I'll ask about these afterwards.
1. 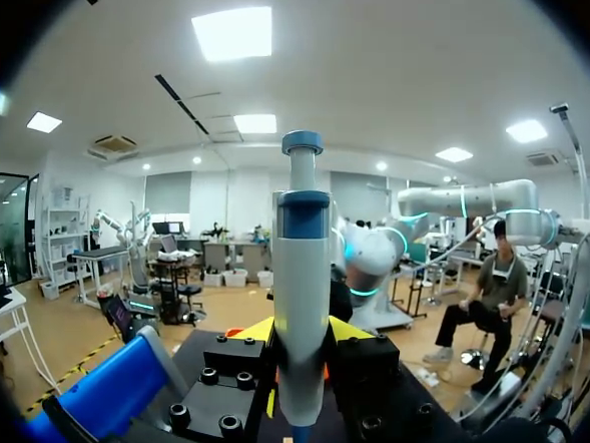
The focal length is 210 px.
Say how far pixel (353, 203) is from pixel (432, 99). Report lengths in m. approx. 3.92m
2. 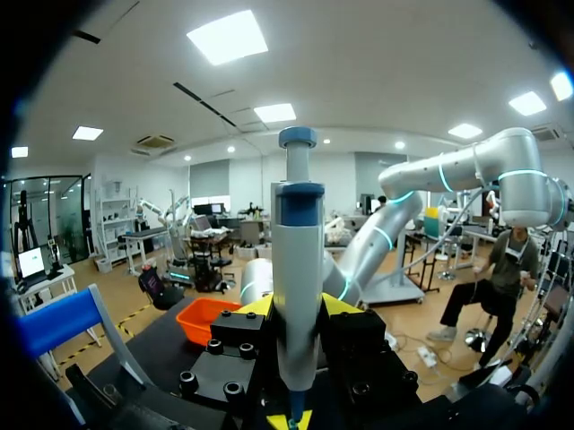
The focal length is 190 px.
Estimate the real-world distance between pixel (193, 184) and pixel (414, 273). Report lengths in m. approx. 6.34m
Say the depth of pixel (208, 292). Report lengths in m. approx. 2.26m
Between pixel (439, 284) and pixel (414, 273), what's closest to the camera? pixel (439, 284)
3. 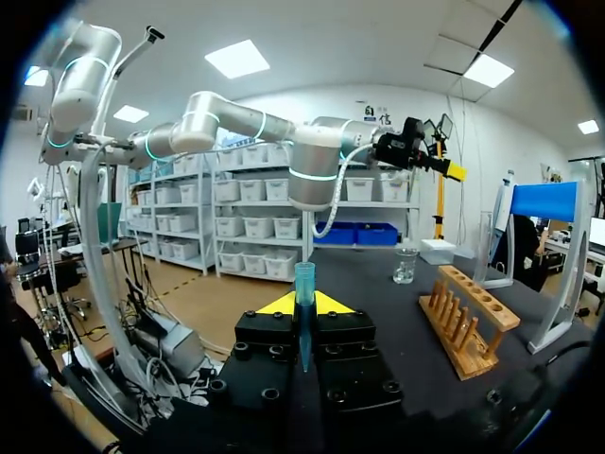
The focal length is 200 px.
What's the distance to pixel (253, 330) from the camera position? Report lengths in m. approx. 0.07m
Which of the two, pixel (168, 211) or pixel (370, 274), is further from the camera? pixel (168, 211)
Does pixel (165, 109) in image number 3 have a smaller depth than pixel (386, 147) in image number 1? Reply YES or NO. YES
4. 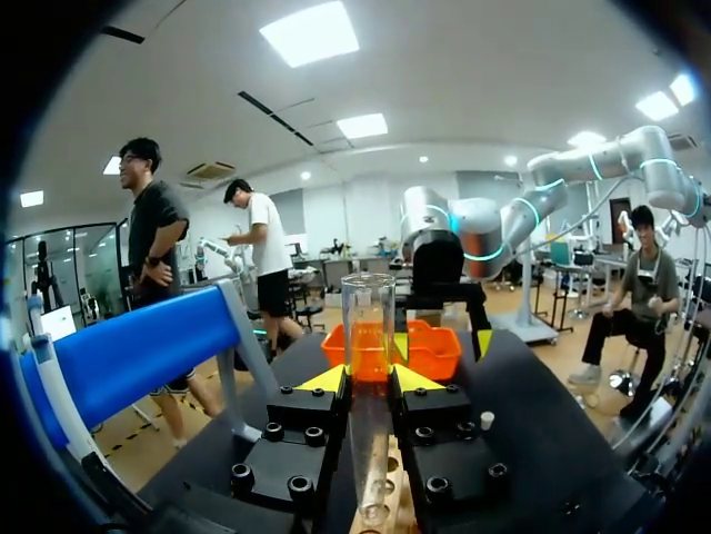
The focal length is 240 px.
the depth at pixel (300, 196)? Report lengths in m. approx. 5.43m
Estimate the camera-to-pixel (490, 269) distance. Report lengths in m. approx. 0.45m
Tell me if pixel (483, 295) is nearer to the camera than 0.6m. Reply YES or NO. YES
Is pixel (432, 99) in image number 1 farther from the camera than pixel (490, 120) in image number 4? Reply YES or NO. NO
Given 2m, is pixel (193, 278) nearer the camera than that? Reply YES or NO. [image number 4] NO
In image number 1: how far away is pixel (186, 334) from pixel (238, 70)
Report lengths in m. approx. 2.71m
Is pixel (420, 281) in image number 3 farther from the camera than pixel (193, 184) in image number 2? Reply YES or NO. NO
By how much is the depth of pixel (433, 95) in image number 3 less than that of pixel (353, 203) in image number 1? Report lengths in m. 3.58m
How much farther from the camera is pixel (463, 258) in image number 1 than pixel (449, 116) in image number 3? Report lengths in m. 0.52m
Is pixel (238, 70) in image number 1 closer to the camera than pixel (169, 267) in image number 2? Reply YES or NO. YES
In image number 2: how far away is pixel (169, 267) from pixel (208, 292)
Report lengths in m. approx. 0.83m
